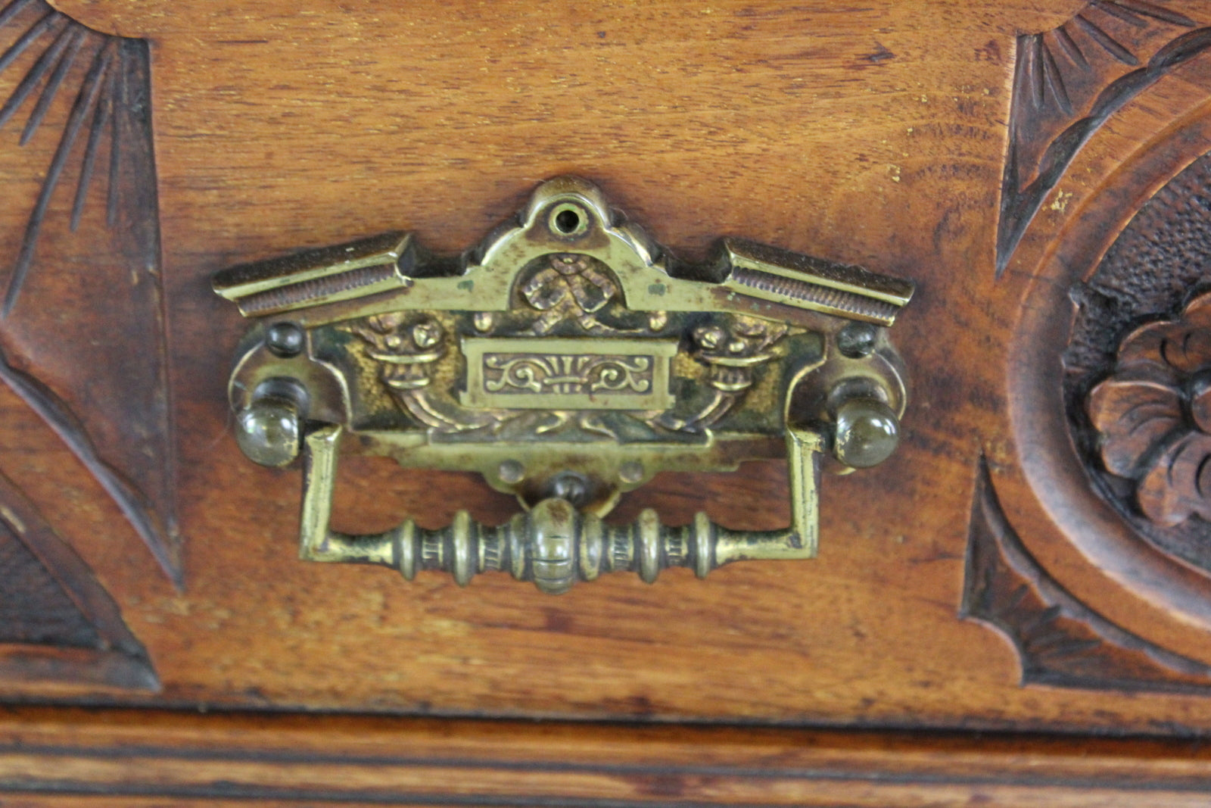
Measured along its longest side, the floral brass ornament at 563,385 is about 10.6 centimeters.
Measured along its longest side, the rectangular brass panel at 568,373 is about 3.2 centimeters.
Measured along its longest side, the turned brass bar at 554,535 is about 8.0 centimeters.
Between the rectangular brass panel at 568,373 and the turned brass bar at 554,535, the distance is 2.5 centimeters.
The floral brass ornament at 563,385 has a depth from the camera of 28.9 centimeters.
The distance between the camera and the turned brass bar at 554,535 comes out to 28.4 centimeters.
